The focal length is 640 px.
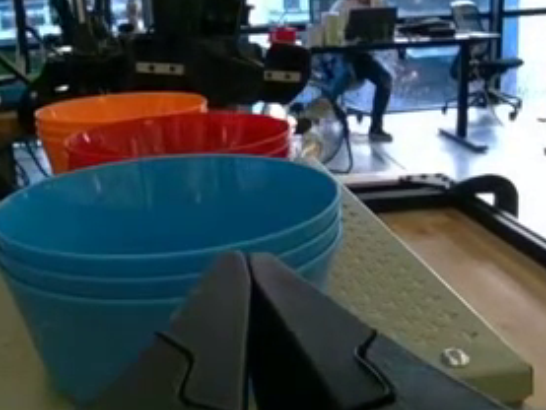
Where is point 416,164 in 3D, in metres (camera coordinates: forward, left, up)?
(4.307, -0.917, 0.268)

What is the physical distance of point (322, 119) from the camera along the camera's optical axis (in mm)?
4254

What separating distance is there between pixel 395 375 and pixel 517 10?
5.696 metres

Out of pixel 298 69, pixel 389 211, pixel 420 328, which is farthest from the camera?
pixel 389 211

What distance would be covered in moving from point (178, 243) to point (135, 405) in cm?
21.2

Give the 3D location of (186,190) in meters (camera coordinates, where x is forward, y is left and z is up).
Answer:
(0.275, 0.038, 0.007)

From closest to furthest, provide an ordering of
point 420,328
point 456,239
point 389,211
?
point 420,328, point 456,239, point 389,211

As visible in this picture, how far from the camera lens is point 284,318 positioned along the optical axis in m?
0.081

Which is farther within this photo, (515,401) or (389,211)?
(389,211)

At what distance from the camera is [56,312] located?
0.184m

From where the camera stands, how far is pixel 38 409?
20.2 cm

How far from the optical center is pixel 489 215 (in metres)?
0.753

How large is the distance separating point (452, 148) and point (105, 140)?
4676mm

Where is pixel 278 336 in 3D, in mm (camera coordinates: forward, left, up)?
(83, 0, -17)

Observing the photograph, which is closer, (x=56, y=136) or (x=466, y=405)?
(x=466, y=405)

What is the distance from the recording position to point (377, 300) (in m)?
0.271

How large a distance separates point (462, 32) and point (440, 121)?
0.703 m

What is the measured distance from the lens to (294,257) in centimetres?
18.8

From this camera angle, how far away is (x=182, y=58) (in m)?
0.574

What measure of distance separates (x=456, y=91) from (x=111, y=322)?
537.1cm

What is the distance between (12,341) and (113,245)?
0.179ft

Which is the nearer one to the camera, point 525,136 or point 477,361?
point 477,361

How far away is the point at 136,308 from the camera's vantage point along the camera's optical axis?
176mm
